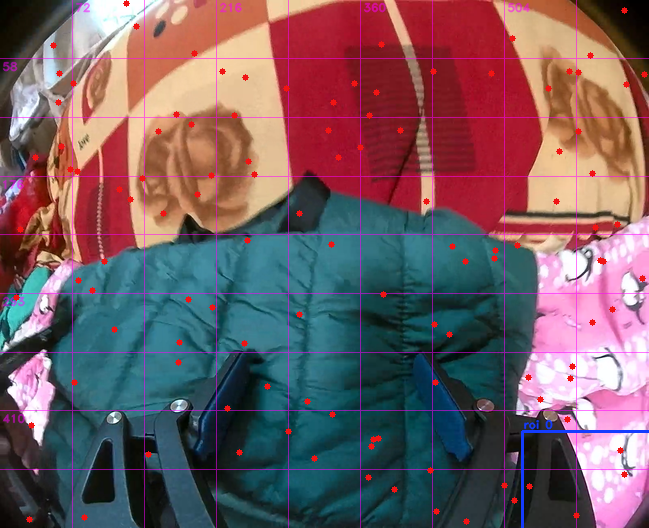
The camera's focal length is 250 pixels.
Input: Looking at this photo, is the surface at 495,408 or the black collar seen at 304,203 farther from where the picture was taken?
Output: black collar seen at 304,203
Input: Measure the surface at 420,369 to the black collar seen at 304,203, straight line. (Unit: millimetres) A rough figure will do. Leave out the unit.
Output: 153
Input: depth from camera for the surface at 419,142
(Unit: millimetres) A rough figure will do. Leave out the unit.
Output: 183
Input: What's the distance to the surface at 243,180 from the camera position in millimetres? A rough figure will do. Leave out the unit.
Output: 228
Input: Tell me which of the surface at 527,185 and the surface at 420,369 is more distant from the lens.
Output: surface at 527,185
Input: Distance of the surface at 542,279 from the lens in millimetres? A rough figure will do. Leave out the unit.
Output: 166
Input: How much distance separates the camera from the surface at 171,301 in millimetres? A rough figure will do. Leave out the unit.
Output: 146
